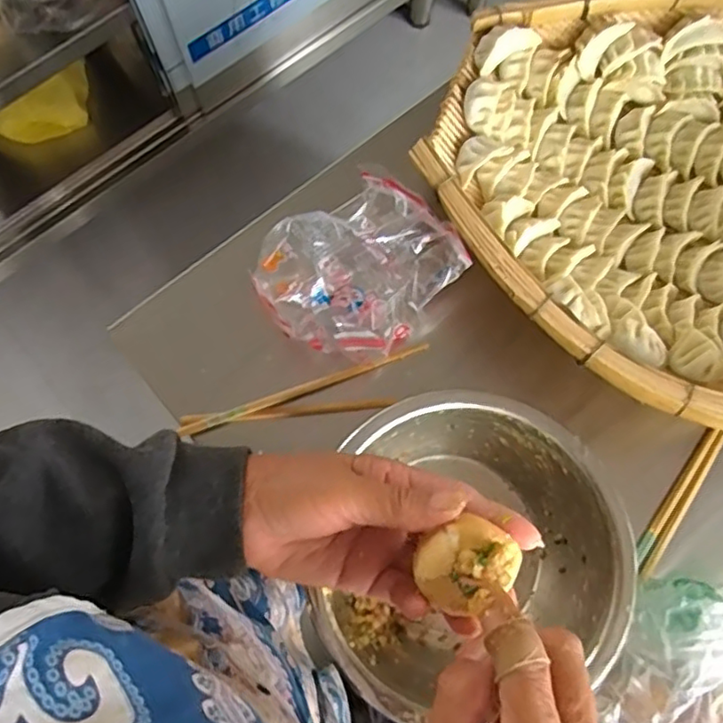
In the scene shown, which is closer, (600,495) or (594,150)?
(600,495)

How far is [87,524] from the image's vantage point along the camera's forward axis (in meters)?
0.319

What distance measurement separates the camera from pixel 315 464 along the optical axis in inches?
13.52

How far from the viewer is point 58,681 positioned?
7.73 inches

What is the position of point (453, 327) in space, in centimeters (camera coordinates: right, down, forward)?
(9.7, -3.6, 66.1)

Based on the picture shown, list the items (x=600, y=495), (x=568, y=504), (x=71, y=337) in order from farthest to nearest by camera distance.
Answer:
1. (x=71, y=337)
2. (x=568, y=504)
3. (x=600, y=495)

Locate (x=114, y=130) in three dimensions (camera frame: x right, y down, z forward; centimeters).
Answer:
(-51.7, -48.4, 130.7)

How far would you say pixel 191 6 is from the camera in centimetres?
105.0

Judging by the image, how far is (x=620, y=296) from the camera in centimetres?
55.8

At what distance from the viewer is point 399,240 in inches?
21.30

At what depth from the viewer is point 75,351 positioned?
1508 mm

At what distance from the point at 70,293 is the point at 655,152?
124.8 cm

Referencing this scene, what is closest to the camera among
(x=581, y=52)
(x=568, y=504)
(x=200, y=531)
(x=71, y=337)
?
(x=200, y=531)

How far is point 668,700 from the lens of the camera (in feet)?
1.346

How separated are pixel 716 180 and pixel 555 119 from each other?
0.167 m

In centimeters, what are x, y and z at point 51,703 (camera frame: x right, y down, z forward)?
(-9.4, 10.3, 18.9)

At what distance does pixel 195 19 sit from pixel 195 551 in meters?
1.030

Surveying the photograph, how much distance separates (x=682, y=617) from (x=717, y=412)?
150 mm

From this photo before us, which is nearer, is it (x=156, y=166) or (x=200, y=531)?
(x=200, y=531)

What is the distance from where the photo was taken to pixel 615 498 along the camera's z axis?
0.460 meters

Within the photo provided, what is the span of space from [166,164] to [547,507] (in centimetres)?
111.5

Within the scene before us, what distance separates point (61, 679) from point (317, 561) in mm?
170

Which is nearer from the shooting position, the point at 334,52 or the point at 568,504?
the point at 568,504
